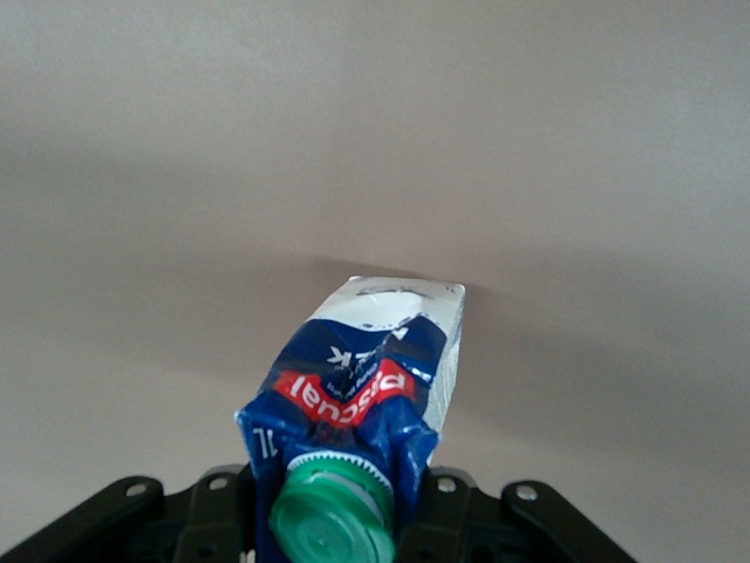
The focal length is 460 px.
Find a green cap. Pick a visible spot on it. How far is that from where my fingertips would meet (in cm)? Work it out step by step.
Where the fingertips would meet: pixel (348, 448), depth ≈ 16.4 cm
Green cap: pixel (331, 516), depth ≈ 10.5 cm
Ahead = object depth - fingertip depth = 10.5 - 16.4 = -5.9 cm
Right of the fingertips ≈ 0.0 cm
Down from the fingertips ≈ -0.5 cm
Straight-line distance = √(ahead² + right² + down²) = √((-5.9)² + 0.0² + (-0.5)²) = 5.9 cm
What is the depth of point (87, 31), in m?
0.29
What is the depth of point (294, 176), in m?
0.31
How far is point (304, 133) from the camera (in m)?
0.30
